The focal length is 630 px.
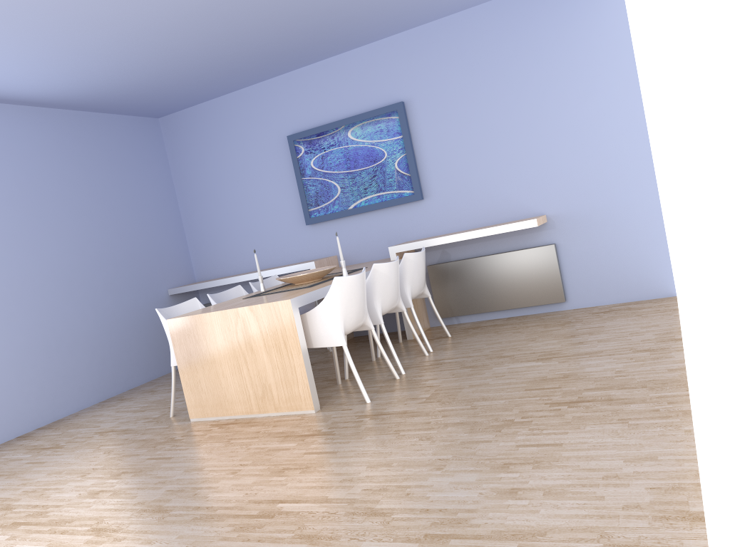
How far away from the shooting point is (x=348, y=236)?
245 inches

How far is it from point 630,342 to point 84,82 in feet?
15.2

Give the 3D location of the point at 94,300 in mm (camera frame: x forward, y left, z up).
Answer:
(5835, 2497, -253)

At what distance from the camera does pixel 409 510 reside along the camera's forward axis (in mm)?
2319

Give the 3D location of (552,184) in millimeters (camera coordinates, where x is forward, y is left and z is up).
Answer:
(5333, -1579, 755)

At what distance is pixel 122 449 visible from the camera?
3.96 meters

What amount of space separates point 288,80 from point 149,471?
13.5ft

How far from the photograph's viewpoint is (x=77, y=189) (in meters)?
5.86

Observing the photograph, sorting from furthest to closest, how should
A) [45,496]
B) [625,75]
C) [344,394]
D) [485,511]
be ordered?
[625,75]
[344,394]
[45,496]
[485,511]

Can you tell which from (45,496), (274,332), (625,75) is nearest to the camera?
(45,496)

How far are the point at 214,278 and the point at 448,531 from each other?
5316 millimetres

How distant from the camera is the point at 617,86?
16.5 ft

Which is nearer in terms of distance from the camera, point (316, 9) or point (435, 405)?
point (435, 405)

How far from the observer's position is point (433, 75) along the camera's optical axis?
5614mm

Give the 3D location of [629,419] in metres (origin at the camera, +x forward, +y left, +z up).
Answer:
(2.74, -1.15, -0.63)

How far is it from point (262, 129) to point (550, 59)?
9.41 ft

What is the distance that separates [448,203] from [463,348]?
5.03 feet

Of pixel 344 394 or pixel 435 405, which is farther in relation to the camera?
pixel 344 394

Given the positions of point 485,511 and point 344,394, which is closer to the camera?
point 485,511

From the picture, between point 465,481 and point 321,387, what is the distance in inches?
84.8

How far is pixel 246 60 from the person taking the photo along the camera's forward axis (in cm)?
554

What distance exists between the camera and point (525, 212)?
546 centimetres

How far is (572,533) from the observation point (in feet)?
6.36
